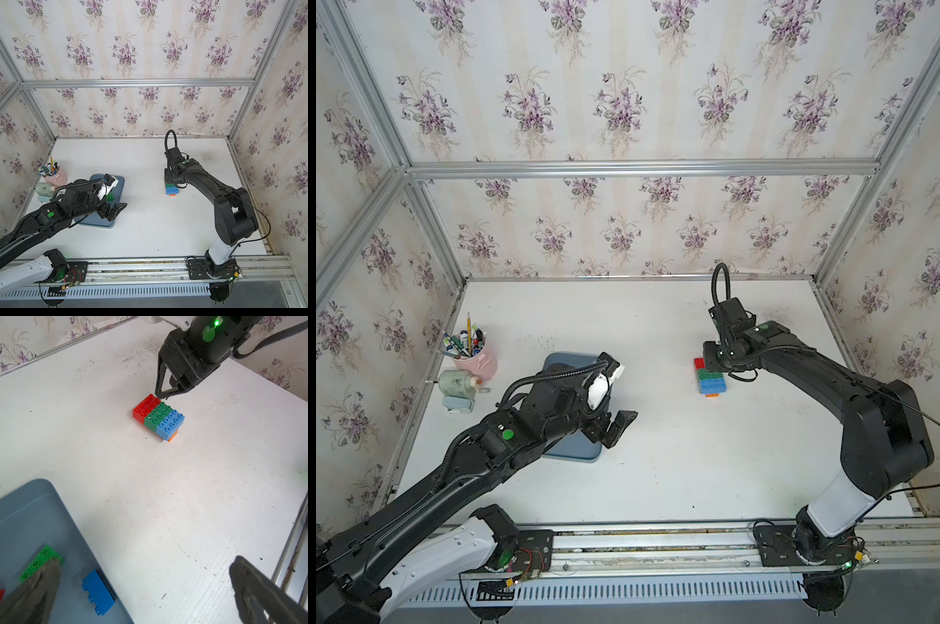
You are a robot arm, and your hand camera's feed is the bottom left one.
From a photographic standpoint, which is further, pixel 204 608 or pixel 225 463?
pixel 225 463

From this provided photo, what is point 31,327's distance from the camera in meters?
0.446

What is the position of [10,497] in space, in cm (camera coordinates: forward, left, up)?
(26.4, 22.6, -4.1)

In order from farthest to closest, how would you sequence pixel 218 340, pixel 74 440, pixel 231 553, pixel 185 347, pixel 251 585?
pixel 74 440 > pixel 231 553 > pixel 185 347 > pixel 218 340 > pixel 251 585

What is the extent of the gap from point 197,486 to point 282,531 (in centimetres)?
17.1

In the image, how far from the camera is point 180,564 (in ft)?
0.921

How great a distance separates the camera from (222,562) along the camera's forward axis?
0.291 meters

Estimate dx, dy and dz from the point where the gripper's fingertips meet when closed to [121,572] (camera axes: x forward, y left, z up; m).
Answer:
(0.170, 0.047, -0.097)

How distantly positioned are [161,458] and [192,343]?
0.194m

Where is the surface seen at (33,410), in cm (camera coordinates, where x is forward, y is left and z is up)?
(38.2, 27.6, 12.7)

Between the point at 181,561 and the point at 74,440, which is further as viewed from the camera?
the point at 74,440

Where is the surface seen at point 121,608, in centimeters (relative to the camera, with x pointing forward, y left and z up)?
(24.6, 4.6, -18.3)

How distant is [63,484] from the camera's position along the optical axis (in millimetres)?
315

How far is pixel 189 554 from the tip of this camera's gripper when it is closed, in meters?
0.219

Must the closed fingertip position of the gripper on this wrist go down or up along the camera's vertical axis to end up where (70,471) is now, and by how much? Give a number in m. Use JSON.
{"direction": "up", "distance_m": 0.047}

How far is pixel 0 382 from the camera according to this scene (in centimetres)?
40.8

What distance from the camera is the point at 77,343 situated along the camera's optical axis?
0.519m

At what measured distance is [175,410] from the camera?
37.6 cm

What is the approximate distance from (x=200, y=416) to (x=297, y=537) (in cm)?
30.1

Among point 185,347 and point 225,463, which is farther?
point 225,463

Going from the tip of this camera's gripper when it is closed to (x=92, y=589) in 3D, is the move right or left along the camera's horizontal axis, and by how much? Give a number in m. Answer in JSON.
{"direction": "left", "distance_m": 0.077}

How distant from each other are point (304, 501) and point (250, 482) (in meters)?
0.112

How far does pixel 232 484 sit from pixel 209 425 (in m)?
0.146

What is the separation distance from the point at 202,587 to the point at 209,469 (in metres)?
0.200

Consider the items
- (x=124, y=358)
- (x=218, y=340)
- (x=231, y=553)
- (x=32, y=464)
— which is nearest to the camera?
(x=218, y=340)

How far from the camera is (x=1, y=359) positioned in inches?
16.99

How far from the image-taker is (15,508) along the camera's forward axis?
0.279 meters
